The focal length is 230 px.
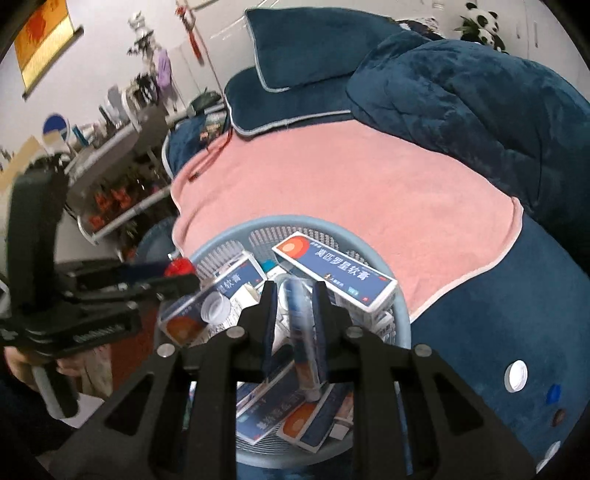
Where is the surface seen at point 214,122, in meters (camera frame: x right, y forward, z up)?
(-0.190, 0.469, 0.286)

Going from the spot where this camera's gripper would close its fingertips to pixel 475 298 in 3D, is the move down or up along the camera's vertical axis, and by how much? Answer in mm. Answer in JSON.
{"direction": "down", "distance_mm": 30}

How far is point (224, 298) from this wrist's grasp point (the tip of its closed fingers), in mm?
97

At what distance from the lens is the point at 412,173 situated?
0.328 meters

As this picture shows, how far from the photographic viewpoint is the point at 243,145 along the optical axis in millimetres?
459

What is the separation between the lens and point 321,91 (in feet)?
1.492

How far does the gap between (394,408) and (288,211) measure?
0.301 meters

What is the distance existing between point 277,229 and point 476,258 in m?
0.254

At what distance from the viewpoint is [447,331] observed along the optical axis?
0.592 feet

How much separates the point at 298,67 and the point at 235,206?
373 millimetres

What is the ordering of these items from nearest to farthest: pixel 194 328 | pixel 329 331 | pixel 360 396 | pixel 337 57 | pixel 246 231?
pixel 360 396, pixel 329 331, pixel 194 328, pixel 246 231, pixel 337 57

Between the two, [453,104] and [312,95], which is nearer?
[453,104]

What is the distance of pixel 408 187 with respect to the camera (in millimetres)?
311

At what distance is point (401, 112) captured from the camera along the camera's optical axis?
0.362 meters

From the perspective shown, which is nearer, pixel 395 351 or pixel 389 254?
pixel 395 351

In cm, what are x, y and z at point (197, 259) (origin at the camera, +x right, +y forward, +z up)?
(-9.8, 21.8, -1.9)

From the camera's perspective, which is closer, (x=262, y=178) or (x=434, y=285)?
(x=434, y=285)

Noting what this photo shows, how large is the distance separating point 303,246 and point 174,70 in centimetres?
66.3

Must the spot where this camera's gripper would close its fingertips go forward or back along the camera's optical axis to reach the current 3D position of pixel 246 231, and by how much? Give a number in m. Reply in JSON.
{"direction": "forward", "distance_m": 0.103}

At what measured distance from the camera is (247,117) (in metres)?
0.441

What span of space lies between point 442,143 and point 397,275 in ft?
0.970

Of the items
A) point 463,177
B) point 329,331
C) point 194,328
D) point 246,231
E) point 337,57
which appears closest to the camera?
point 329,331

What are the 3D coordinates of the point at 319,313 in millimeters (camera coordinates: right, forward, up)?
(12, 93, -31)

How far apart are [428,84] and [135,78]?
0.750 meters

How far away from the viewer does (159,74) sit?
0.435 meters

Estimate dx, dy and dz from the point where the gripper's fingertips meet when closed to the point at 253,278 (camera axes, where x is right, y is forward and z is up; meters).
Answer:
(-0.038, 0.081, 0.001)

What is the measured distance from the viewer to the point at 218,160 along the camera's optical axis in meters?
0.452
